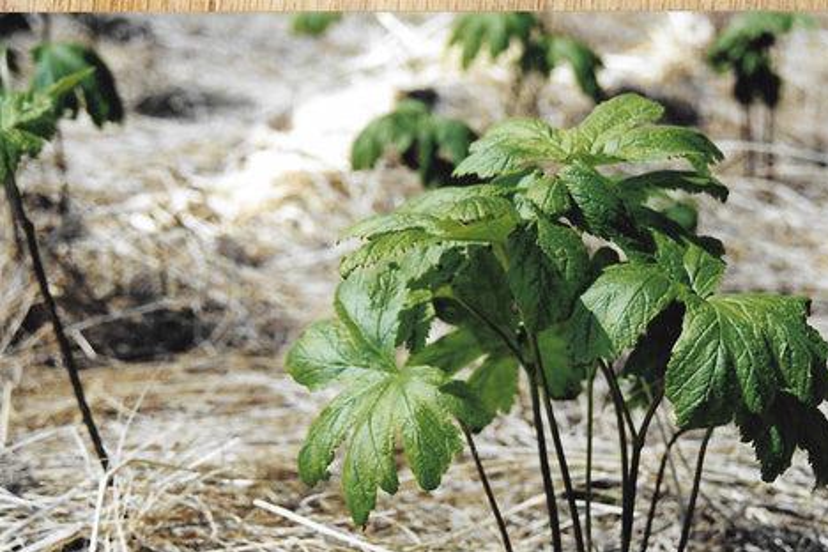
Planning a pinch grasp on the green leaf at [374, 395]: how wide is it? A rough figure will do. 14 cm
